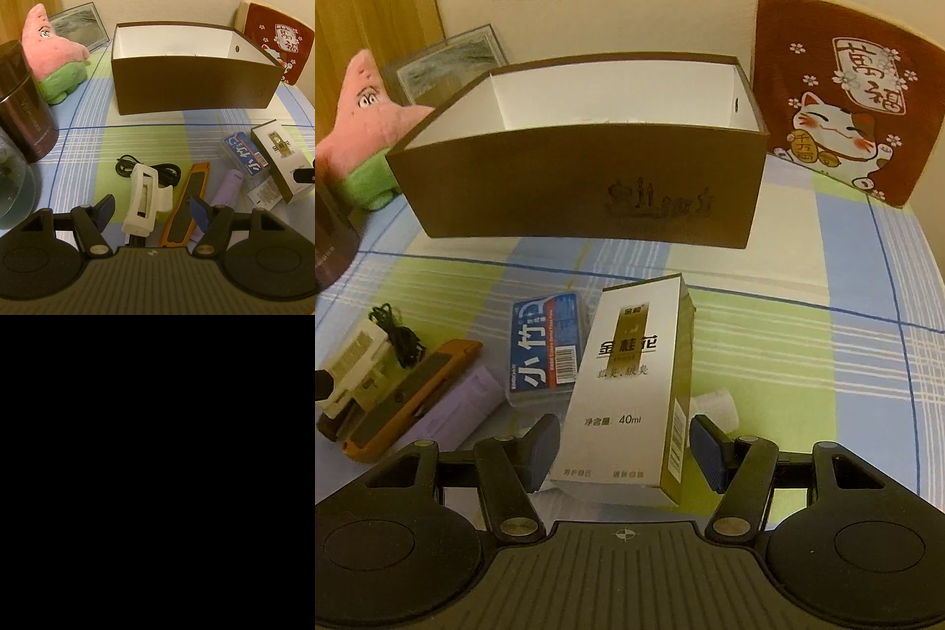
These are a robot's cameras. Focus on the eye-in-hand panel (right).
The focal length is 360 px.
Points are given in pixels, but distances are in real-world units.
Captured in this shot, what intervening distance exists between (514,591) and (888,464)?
25.9cm

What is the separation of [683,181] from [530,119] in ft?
1.09

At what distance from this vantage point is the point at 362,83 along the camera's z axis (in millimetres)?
330

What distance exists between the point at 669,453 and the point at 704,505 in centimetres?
6.7

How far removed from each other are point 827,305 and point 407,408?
341 mm

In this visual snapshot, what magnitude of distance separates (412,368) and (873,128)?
0.52 m

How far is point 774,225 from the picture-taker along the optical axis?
33.3cm

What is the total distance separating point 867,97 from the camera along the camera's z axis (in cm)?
27.8

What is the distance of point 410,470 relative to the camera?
7.3 centimetres

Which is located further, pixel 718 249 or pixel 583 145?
pixel 718 249

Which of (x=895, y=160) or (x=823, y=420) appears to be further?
(x=895, y=160)

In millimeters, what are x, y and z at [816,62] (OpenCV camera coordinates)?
(204, -281, 287)

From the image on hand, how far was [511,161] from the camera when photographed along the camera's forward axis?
0.27m

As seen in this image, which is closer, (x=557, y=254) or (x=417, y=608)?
(x=417, y=608)

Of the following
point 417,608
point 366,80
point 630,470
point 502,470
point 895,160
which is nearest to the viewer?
point 417,608

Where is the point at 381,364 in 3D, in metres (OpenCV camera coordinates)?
(-0.215, 0.041, 0.259)

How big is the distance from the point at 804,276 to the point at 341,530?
334 mm

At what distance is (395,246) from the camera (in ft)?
1.19

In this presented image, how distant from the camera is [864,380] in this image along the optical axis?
23.2 cm

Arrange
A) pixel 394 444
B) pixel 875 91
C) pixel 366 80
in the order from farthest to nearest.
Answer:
pixel 366 80
pixel 875 91
pixel 394 444

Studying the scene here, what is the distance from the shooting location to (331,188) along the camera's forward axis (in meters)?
0.34

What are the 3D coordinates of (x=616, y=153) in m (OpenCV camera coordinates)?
(-0.010, -0.120, 0.252)

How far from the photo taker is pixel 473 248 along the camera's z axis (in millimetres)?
344
